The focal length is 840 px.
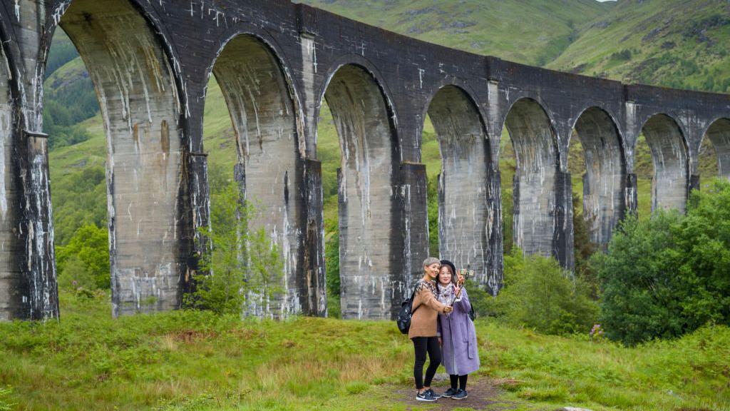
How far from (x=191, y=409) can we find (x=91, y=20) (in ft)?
33.6

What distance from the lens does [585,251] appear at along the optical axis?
4106 cm

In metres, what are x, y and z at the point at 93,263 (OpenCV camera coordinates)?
(-15.20, 3.26, 47.00)

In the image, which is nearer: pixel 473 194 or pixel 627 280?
pixel 627 280

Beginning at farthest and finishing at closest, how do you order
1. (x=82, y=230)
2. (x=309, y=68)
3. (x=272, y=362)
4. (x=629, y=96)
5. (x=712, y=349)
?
(x=82, y=230), (x=629, y=96), (x=309, y=68), (x=712, y=349), (x=272, y=362)

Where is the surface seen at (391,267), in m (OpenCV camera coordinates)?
(0.79, 1.88, 25.55)

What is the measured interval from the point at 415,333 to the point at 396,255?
16.0 m

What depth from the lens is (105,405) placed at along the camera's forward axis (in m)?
10.5

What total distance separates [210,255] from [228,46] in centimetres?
577

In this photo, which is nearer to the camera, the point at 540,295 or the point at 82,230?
the point at 540,295

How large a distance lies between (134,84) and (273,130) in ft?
16.2

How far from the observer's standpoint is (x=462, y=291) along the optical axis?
975 cm

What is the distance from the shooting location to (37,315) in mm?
13672

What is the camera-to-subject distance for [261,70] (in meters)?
21.5

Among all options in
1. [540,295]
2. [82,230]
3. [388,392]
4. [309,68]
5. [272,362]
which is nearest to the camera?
[388,392]

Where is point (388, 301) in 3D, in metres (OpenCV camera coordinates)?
(0.72, 2.90, 25.36)

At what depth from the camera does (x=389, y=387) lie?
10883 millimetres

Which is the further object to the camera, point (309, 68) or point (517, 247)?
point (517, 247)

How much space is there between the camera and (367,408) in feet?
30.6

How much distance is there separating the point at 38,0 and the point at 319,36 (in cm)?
954

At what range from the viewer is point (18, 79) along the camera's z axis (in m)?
13.7

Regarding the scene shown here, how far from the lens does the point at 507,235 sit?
45531 millimetres

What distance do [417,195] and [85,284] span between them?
19.1m
